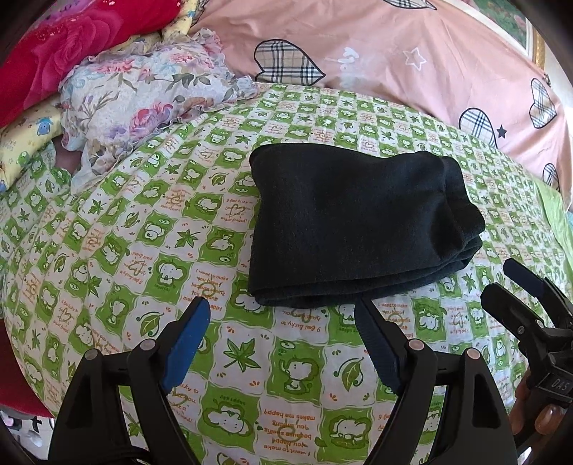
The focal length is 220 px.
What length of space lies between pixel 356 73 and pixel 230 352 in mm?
558

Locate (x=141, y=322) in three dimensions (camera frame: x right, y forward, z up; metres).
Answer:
(-0.113, 0.144, -0.067)

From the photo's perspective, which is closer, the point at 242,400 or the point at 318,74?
the point at 242,400

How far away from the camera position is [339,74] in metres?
0.387

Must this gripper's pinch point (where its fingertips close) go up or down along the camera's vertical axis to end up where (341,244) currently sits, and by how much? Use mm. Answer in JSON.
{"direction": "up", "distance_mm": 32}

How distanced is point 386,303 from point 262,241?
0.390 feet

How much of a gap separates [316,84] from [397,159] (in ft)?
1.235

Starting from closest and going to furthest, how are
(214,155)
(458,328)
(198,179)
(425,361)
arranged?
(425,361), (458,328), (198,179), (214,155)

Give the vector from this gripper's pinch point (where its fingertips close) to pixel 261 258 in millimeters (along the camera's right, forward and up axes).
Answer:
(-12, 9, 23)

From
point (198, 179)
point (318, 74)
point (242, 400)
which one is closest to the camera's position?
point (242, 400)

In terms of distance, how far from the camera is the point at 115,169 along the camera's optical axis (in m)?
0.248

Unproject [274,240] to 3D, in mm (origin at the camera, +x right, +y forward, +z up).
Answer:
(-5, 142, 0)

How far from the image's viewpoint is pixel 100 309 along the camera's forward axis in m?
0.142

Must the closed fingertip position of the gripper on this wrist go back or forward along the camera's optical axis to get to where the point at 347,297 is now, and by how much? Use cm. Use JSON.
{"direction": "forward", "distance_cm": 3.1}

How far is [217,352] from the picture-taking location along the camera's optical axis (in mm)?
137

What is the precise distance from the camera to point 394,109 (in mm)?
384

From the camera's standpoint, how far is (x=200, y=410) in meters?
0.106

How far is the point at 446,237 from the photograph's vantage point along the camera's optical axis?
0.513 feet

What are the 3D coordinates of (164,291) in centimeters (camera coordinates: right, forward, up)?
(-9.9, 16.6, -4.4)

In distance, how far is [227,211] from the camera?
0.763 ft

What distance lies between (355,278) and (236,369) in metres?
0.102

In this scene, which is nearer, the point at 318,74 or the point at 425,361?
the point at 425,361

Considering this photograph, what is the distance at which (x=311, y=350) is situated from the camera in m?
0.144

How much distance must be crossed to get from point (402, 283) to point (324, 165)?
123 millimetres

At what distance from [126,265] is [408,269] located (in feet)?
0.816

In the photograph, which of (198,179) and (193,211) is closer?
(193,211)

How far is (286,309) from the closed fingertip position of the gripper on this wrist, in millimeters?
40
